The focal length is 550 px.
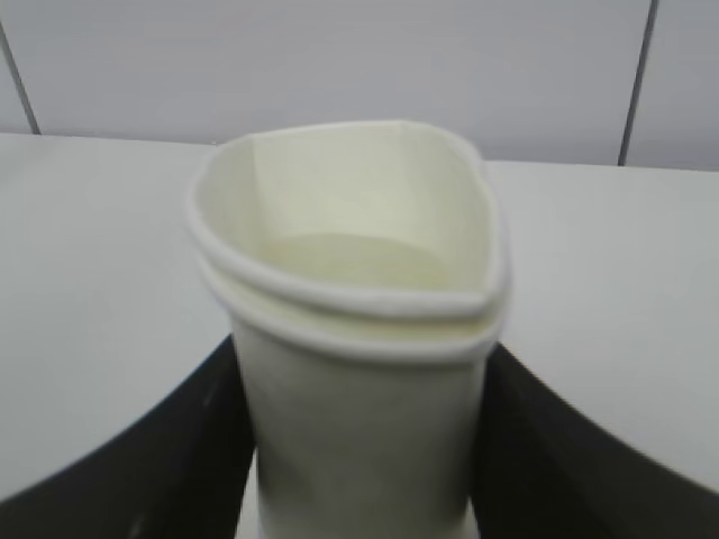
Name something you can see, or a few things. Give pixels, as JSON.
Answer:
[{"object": "cup", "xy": [360, 383]}]

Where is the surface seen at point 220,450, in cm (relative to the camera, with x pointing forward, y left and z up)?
(9.1, 2.3, -3.3)

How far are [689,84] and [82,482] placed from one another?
12.76 inches

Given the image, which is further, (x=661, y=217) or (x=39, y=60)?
(x=39, y=60)

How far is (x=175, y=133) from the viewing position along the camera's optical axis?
0.39 metres

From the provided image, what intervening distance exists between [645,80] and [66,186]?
0.34m

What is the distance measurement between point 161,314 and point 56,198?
149 millimetres

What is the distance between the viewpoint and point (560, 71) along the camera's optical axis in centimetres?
30.2

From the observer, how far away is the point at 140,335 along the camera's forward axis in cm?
21.7

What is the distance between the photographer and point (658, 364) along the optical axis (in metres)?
0.18

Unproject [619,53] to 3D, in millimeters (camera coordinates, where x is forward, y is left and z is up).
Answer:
(290, -134, 102)

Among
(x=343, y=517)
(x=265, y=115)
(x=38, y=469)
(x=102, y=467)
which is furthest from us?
(x=265, y=115)

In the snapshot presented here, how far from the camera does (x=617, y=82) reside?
0.977 ft

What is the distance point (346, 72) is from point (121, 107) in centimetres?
16.9

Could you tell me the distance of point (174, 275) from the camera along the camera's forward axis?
0.816 ft

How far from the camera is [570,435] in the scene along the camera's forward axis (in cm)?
7.8

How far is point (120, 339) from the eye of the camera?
0.705 ft

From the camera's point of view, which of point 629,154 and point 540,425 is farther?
point 629,154
